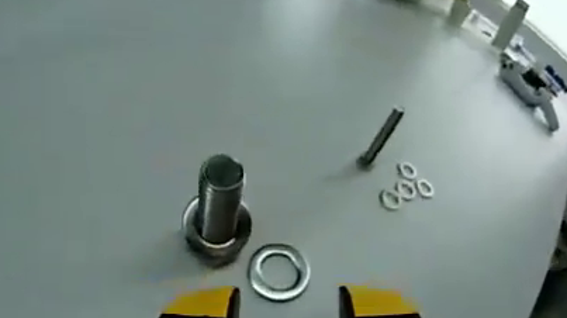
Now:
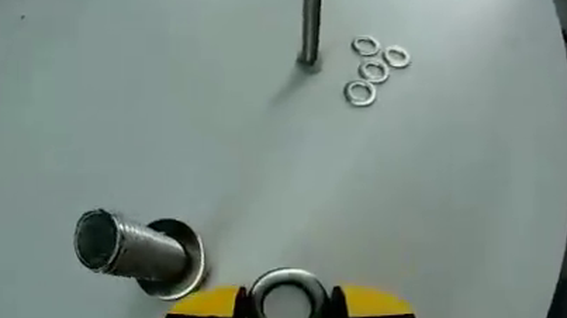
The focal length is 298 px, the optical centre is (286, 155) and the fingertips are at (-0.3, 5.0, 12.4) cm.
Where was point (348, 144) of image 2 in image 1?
[368, 228]
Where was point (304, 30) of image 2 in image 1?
[375, 139]
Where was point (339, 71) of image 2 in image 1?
[382, 178]
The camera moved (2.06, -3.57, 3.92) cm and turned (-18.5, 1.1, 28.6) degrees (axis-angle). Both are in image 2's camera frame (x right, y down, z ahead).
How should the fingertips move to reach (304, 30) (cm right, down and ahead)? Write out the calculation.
Same point in image 1: (375, 139)
Lens distortion: too large to triangulate
Depth ≈ 15.1 cm
Right of the camera ≈ 1.0 cm
Down from the camera ≈ -6.8 cm
Offset = (right, down, depth) - fingertips = (1.0, -6.8, 15.1) - (-0.3, 5.0, 12.4) = (1.3, -11.8, 2.7) cm
Between the fingers? no
